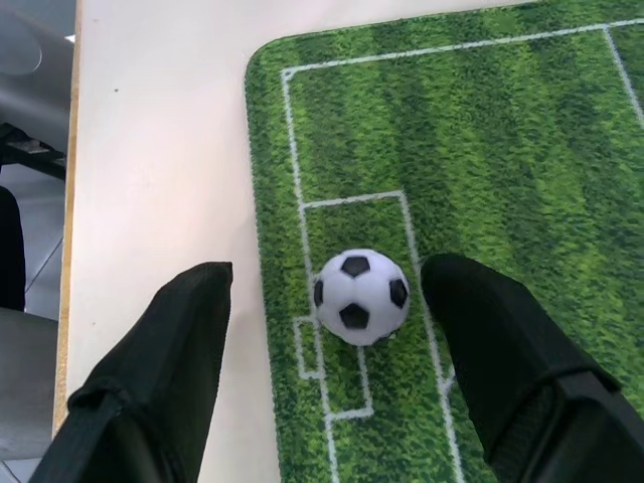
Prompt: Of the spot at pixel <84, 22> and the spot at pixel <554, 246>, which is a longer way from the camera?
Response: The spot at pixel <84, 22>

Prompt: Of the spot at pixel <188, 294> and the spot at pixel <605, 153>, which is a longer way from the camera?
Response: The spot at pixel <605, 153>

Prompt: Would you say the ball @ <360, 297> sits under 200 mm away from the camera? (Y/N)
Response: Y

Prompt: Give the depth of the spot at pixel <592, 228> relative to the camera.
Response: 109 mm

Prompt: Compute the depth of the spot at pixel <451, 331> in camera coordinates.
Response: 94 mm

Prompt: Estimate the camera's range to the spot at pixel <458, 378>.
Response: 93 mm

